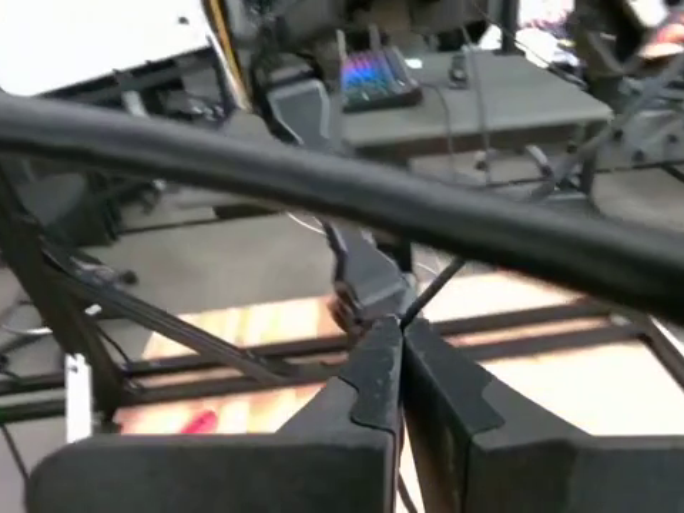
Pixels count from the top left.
(1) What depth would a depth sensor at the camera report for pixel (529, 144) (centimeters)? Return JSON.
Solution: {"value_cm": 79.3}
(2) Need depth of pixel (641, 374) from the camera. Give it in centimeters. Return JSON.
Solution: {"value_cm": 55.7}
(3) Compute the norm of the vector from pixel (16, 334) to pixel (529, 144). Give it in centimeters. Return JSON.
Solution: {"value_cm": 226.6}
(4) Guess how far pixel (278, 99) is from the lens. Give it in centimeters. Return JSON.
Solution: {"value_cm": 52.0}
(5) i need the depth for pixel (52, 277)
Give it in centimeters. Return JSON.
Solution: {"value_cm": 52.2}
